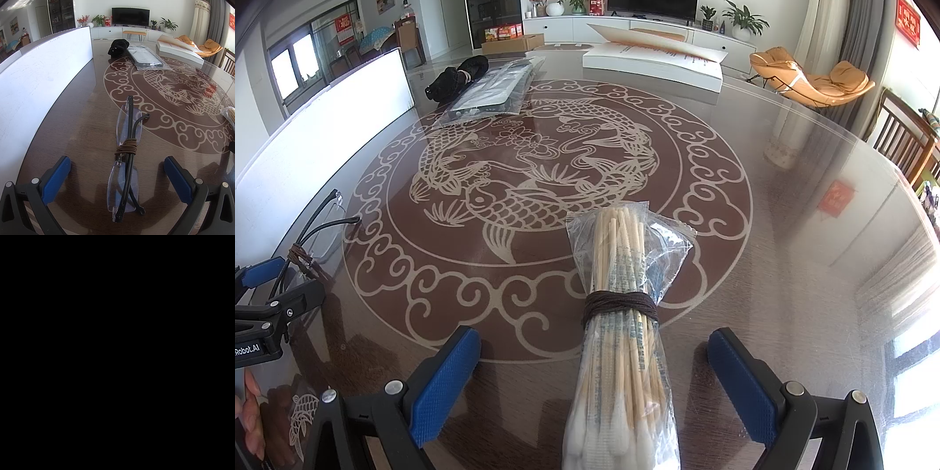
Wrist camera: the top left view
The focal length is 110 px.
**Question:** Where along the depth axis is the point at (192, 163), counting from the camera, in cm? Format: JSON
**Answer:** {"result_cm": 10.6}

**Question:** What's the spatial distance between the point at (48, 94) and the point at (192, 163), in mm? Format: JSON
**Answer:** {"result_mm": 225}

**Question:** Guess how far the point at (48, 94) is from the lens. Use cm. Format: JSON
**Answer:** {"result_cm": 14.8}

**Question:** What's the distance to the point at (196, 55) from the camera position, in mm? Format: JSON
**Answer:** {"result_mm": 342}

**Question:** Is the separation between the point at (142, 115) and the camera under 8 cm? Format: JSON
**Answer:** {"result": false}

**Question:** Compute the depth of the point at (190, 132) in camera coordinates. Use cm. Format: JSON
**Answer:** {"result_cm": 13.4}

